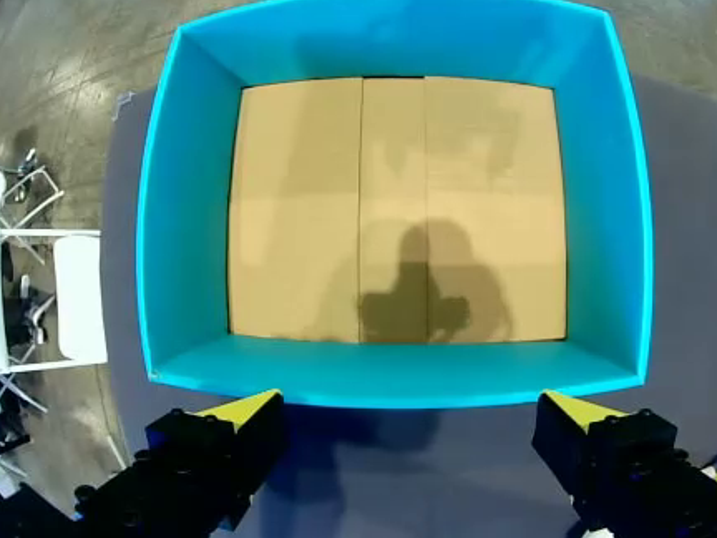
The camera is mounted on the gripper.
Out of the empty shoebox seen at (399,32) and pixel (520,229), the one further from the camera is pixel (520,229).
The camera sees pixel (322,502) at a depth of 14.1 inches.
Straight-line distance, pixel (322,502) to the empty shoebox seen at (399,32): 20.0 inches.
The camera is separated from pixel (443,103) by 12.9 inches.
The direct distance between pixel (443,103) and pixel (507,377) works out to 10.7 inches.
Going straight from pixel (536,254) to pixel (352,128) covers 9.0 inches.
